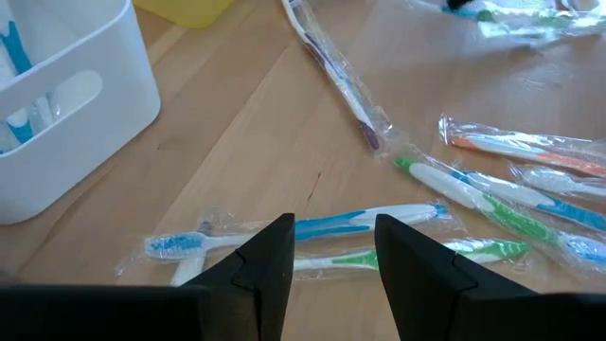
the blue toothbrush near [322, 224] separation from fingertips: 7.4cm.
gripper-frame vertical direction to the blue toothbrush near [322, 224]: Down.
